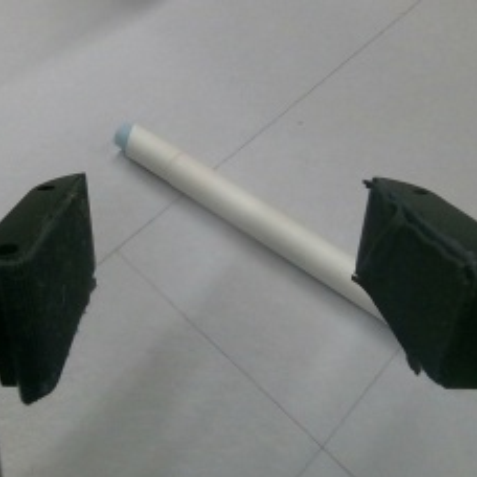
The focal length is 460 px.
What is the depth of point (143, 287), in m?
0.156
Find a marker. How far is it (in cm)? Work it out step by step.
Location: (245, 214)
Endpoints: (247, 233), (266, 203)
Size in pixels = √((266 − 247)² + (233 − 203)²) = 36 px
Physical size ≈ 1.2 cm
Depth = focal length × physical size / size in pixels = 460 × 1.2 / 36 = 15.3 cm
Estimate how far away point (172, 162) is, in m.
0.169
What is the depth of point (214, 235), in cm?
16.6
